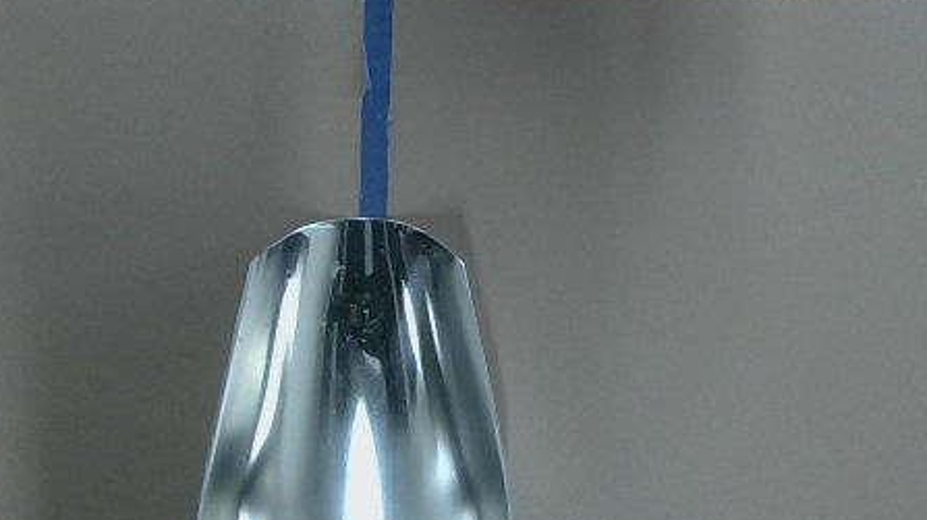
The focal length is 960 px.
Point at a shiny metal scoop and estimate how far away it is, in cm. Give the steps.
Position in the image: (353, 506)
Edge pixels: (212, 450), (500, 450)
Size in the image = 500 - 212 = 288 px
Real size ≈ 9.2 cm
Distance from the camera = focal length · real size / size in the image = 960 · 9.2 / 288 = 30.7 cm
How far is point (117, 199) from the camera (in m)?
0.330
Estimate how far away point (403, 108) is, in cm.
33.2
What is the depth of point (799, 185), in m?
0.335
